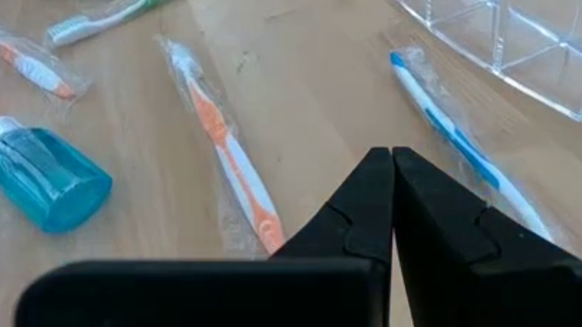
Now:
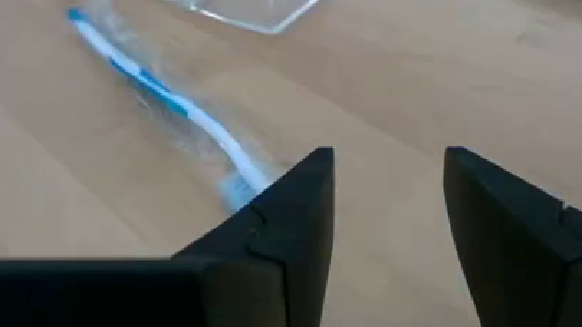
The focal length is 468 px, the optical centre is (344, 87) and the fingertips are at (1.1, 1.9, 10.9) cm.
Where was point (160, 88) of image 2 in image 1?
[474, 152]
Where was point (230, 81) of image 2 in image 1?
[534, 159]
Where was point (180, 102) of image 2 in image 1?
[493, 172]
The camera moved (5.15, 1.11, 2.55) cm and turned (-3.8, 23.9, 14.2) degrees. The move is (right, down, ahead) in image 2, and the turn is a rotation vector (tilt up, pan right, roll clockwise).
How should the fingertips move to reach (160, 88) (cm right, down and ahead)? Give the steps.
Match in image 1: (474, 152)
Lens distortion: small
Corrected for the turn = (474, 152) rotated by (3.8, -23.9, -14.2) degrees = (285, 110)
Disparity in x = 285 - 160 = 125 px
Pixels from centre = 285 - 344 = -59 px
Depth = (focal length · move right - pixels from centre · move ahead) / disparity = (468 · 5.15 - (-59) · 2.55) / 125 = (2410.2 - (-150.45)) / 125 = 2560.65 / 125 = 20.5 cm
Right of the camera = (x - centre x) · depth / focal length = (160 - 344) · 20.5 / 468 = -8.1 cm
Down from the camera = (y - centre y) · depth / focal length = (88 - 87) · 20.5 / 468 = 0.0 cm
Offset = (right, down, depth) - fingertips = (-8.1, 0.0, 20.5) - (1.1, 1.9, 10.9) = (-9.2, -1.9, 9.6) cm
Between the fingers? no
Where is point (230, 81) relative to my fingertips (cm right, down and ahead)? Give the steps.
Match in image 1: (534, 159)
Lens distortion: small
Corrected for the turn = (534, 159) rotated by (3.8, -23.9, -14.2) degrees = (338, 101)
Disparity in x = 338 - 230 = 108 px
Pixels from centre = 338 - 344 = -6 px
Depth = (focal length · move right - pixels from centre · move ahead) / disparity = (468 · 5.15 - (-6) · 2.55) / 108 = (2410.2 - (-15.3)) / 108 = 2425.5 / 108 = 22.5 cm
Right of the camera = (x - centre x) · depth / focal length = (230 - 344) · 22.5 / 468 = -5.5 cm
Down from the camera = (y - centre y) · depth / focal length = (81 - 87) · 22.5 / 468 = -0.3 cm
Offset = (right, down, depth) - fingertips = (-5.5, -0.3, 22.5) - (1.1, 1.9, 10.9) = (-6.6, -2.2, 11.6) cm
Between the fingers? no
